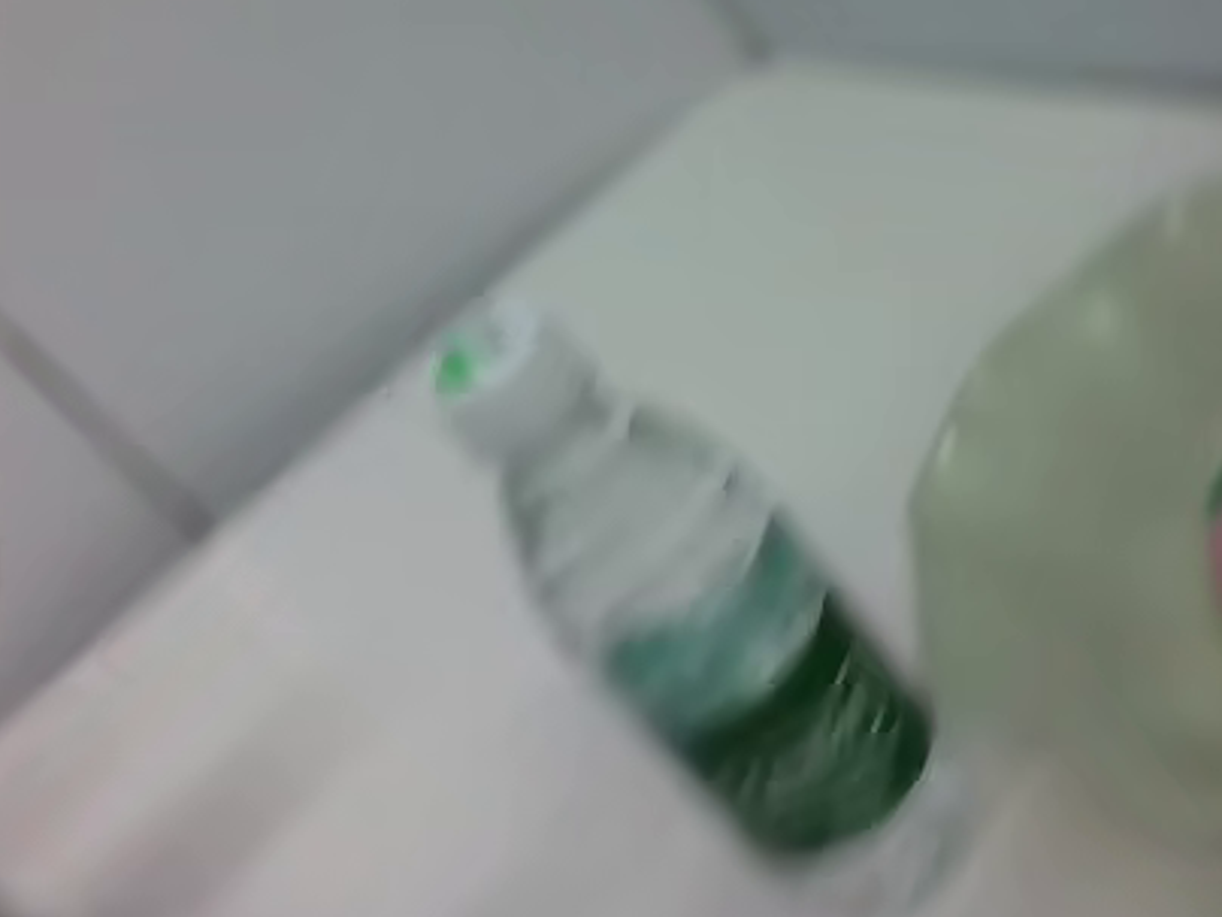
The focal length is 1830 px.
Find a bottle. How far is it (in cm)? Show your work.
Position in the image: (673, 582)
Edges: (601, 677), (794, 536)
Span in the image = √((794 − 601)² + (677 − 536)²) = 239 px
True span ≈ 5.3 cm
Distance = focal length × true span / span in the image = 1830 × 5.3 / 239 = 40.6 cm
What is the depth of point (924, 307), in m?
0.65
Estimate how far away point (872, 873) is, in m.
0.43
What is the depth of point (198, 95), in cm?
79.0
